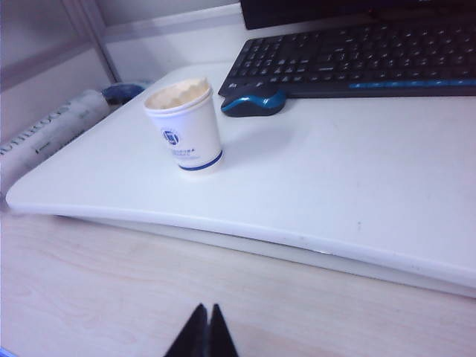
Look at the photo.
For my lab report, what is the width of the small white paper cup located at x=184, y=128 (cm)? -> About 6.0 centimetres.
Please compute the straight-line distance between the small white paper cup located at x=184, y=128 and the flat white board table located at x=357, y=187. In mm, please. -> Estimated: 180 millimetres.
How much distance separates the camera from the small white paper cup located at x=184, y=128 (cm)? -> 34.5 centimetres, roughly.
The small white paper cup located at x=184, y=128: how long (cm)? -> I'd put the small white paper cup located at x=184, y=128 at 10.1 centimetres.
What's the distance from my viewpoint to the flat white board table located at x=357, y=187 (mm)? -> Close to 318 millimetres.
